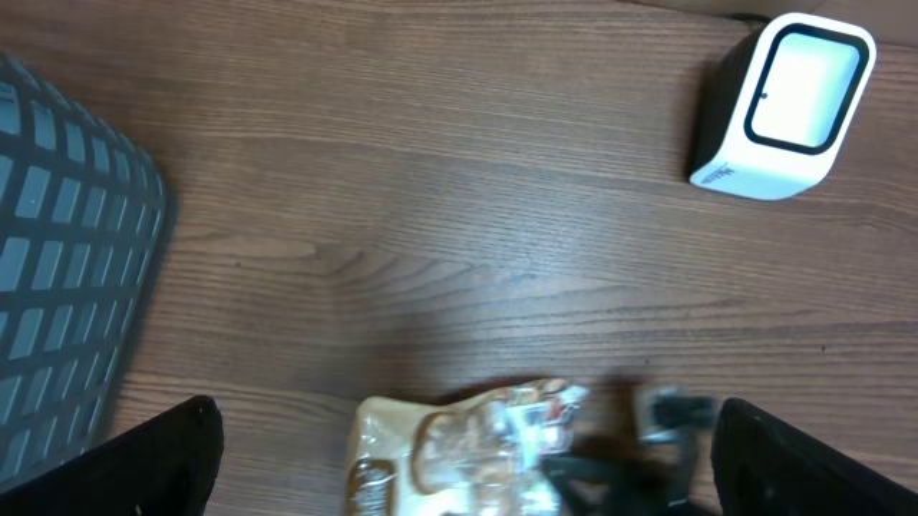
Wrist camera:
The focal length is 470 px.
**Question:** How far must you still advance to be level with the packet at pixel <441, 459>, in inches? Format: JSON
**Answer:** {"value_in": 7.4}

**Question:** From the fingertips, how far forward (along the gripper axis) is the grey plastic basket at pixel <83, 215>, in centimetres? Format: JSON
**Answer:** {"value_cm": 18.0}

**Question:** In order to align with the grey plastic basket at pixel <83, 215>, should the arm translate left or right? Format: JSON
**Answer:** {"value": "left"}

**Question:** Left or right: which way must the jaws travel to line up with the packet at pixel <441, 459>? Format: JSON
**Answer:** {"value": "left"}

